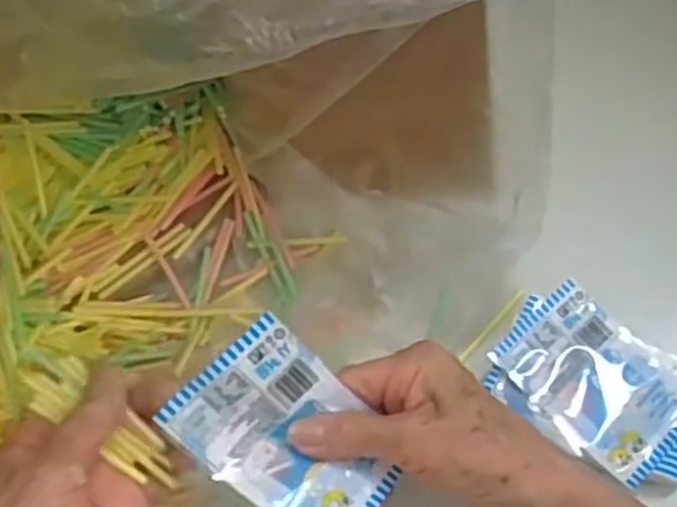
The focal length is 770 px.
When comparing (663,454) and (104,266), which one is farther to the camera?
(104,266)

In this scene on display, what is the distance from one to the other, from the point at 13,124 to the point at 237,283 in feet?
0.552

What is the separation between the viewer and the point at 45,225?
1.672 ft

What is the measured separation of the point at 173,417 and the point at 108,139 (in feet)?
0.696

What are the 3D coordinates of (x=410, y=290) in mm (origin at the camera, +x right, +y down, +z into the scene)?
(43, 21, 446)

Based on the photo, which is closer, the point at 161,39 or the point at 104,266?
the point at 161,39

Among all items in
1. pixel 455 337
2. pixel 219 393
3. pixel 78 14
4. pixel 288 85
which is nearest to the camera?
pixel 78 14

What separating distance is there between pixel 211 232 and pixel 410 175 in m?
0.151

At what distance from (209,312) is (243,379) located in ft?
0.431

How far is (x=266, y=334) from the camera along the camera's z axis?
369 mm

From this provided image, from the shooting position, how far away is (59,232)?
50.9 cm

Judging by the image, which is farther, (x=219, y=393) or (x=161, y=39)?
(x=219, y=393)

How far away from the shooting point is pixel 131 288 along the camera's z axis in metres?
0.502

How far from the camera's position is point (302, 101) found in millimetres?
406

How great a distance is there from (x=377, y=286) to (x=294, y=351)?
9.6cm

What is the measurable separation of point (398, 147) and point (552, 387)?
0.515 feet

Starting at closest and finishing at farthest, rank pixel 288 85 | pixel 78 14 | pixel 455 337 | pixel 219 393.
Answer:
pixel 78 14 < pixel 219 393 < pixel 288 85 < pixel 455 337

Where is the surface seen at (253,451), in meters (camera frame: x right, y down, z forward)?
(-0.036, 0.089, 0.374)

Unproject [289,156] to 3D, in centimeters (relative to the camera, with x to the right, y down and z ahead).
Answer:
(-2.6, -5.7, 45.8)

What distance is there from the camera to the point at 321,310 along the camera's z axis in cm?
46.2

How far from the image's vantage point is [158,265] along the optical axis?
1.650 ft

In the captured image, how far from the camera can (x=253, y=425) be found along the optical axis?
1.235 feet

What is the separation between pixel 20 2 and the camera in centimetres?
28.2
